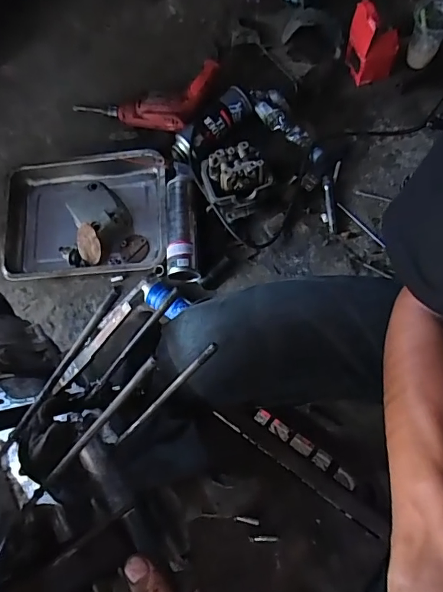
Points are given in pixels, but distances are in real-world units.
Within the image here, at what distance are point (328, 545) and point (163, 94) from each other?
87.5 centimetres

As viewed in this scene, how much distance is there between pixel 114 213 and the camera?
0.938m

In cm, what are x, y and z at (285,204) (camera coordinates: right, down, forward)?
(13.2, -18.6, 92.0)

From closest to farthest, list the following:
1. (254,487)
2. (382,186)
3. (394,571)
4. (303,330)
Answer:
1. (394,571)
2. (254,487)
3. (303,330)
4. (382,186)

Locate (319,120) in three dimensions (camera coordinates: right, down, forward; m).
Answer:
(0.209, -0.372, 0.964)

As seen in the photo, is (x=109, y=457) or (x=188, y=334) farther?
(x=188, y=334)

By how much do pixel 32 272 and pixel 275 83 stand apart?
673 mm

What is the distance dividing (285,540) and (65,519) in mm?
250

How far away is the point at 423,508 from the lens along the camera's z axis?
0.285 m

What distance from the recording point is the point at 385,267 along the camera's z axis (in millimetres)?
855

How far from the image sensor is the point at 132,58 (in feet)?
3.745

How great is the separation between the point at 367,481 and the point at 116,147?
85.6 centimetres

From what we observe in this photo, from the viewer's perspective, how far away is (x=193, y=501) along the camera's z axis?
0.393 meters

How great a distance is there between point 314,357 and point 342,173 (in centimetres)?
58.8

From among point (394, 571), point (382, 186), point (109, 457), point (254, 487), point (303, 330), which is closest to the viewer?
point (394, 571)

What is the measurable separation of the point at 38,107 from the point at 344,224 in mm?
788

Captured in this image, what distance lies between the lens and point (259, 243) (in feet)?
2.967

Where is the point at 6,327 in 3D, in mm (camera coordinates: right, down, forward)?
(-201, 31, 426)

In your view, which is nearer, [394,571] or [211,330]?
[394,571]

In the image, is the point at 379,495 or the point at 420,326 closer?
the point at 420,326

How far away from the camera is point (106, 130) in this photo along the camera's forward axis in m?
1.023

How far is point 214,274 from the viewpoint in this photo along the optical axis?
887 mm

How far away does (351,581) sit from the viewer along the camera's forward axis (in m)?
0.450
